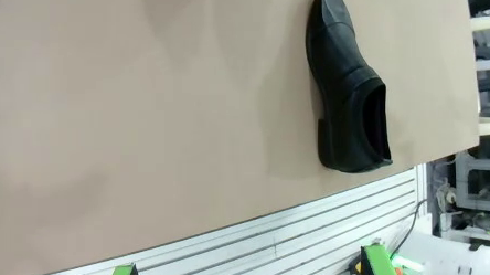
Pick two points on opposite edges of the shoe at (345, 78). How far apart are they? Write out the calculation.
True span ≈ 9.0 cm
Opposite edges: (315, 82), (378, 75)
Apparent span = sqrt((378 - 315)^2 + (82 - 75)^2) = 63 px
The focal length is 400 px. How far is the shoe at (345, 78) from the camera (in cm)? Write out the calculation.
Depth = focal length * true span / apparent span = 400 * 9.0 / 63 = 57.1 cm
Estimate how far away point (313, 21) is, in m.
0.555
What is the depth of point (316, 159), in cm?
58.2
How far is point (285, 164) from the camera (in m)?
0.549
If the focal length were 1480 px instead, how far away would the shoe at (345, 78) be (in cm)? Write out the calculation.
Depth = focal length * true span / apparent span = 1480 * 9.0 / 63 = 211.4 cm
